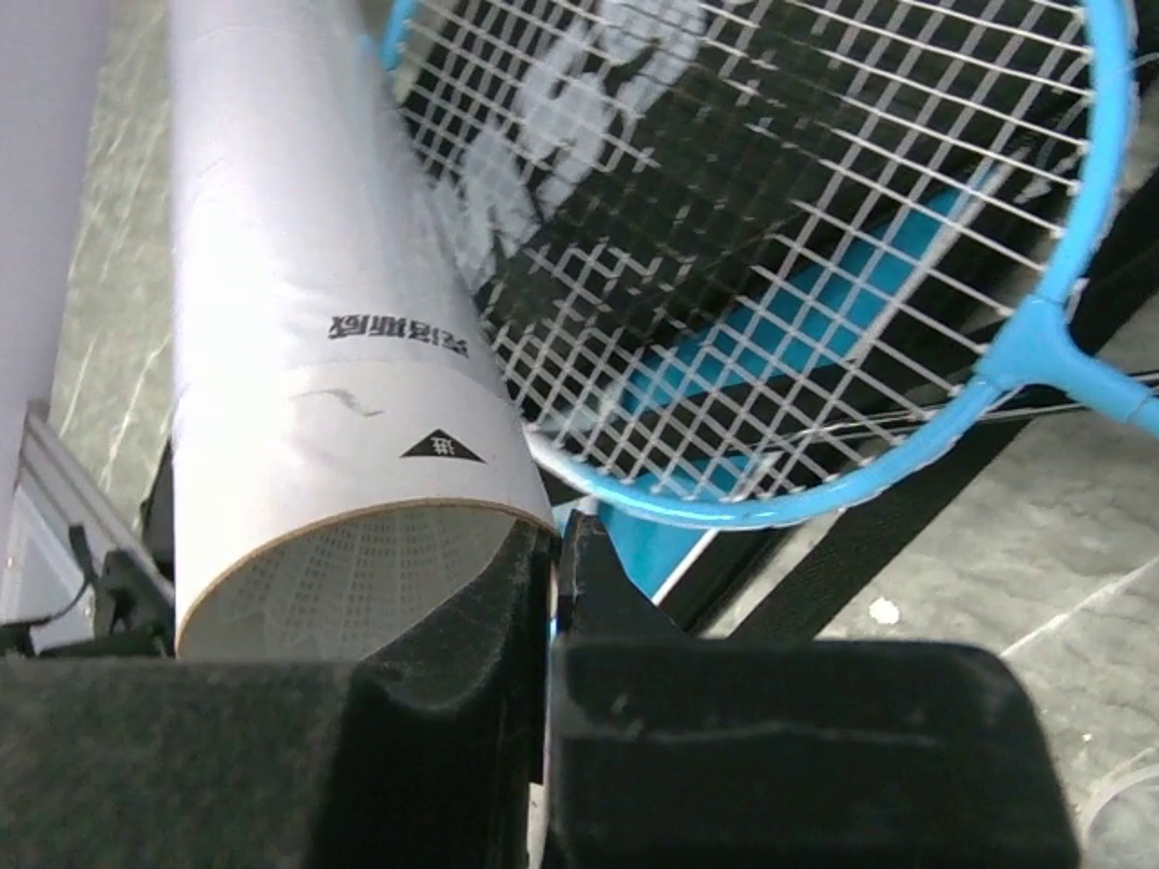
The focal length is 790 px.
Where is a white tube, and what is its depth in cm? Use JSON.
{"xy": [357, 484], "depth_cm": 11.8}
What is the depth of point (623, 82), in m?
0.246
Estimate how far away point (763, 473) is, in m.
0.212
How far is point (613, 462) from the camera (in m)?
0.235
